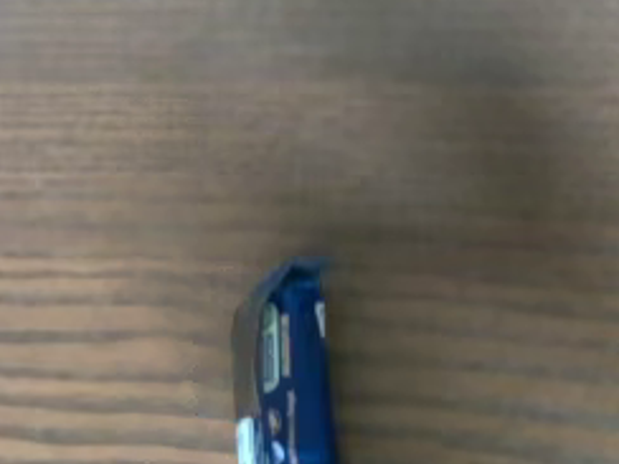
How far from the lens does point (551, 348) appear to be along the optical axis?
0.780 feet

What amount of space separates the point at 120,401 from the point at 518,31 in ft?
0.57

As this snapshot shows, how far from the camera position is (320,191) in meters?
0.27

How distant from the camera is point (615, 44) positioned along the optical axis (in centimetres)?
26.9

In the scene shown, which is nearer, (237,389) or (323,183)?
(237,389)

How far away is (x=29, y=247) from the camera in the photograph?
0.923ft

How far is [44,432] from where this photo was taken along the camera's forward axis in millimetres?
259

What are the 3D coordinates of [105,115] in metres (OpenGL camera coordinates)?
(-0.066, 0.038, -0.293)

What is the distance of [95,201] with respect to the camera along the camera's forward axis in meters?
0.28

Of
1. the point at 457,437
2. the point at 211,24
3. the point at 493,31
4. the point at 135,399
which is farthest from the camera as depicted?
the point at 211,24

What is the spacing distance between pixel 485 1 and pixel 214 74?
3.74 inches

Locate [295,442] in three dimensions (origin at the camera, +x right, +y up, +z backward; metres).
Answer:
(-0.003, -0.055, -0.216)

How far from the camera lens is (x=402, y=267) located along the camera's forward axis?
0.838ft

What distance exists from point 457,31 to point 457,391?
0.12 metres

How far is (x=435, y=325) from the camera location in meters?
0.25

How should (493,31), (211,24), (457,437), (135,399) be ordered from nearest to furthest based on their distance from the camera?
(457,437)
(135,399)
(493,31)
(211,24)

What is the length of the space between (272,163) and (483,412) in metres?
0.10

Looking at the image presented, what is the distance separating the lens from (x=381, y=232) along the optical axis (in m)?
0.26

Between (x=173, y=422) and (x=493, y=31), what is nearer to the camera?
(x=173, y=422)

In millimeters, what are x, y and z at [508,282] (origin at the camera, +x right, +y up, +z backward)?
(61, -15, -247)

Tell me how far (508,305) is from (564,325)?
18mm

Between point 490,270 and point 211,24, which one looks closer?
point 490,270

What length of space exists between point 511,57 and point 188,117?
0.357 ft
